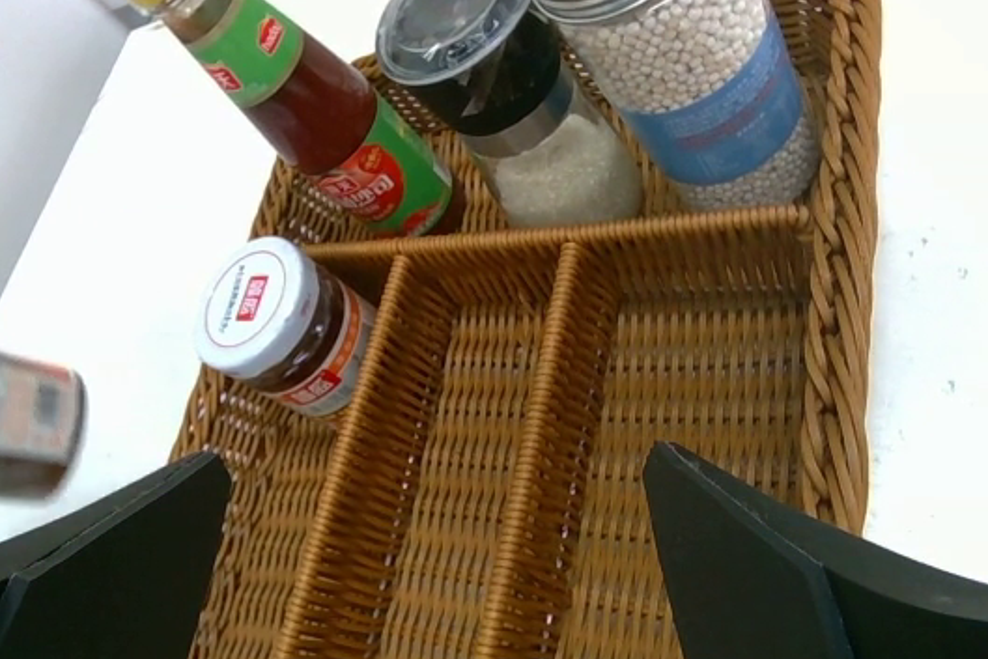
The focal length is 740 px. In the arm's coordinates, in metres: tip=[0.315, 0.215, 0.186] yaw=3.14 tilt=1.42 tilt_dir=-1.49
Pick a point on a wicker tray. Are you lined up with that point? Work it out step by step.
Wicker tray: pixel (845, 288)
Where the gripper would land if it went straight down: (666, 604)
Error right in the picture ≈ 0.086 m
Error up in the picture ≈ 0.072 m
Picture right, in the arm's axes = (cos(yaw), sin(yaw)) = (cos(3.14), sin(3.14)) = (-1.000, 0.002)
Picture up, in the arm's axes = (-sin(yaw), cos(yaw)) = (-0.002, -1.000)
Move = error right × picture right + error up × picture up = 0.086 × (-1.000, 0.002) + 0.072 × (-0.002, -1.000) = (-0.086, -0.072) m
Target = tip + move = (0.315, 0.215) + (-0.086, -0.072) = (0.229, 0.143) m
Length of the move = √((-0.086)² + (-0.072)²) = 0.112 m
Lined up (within 0.02 m)? 0.112 ≥ 0.02, so no
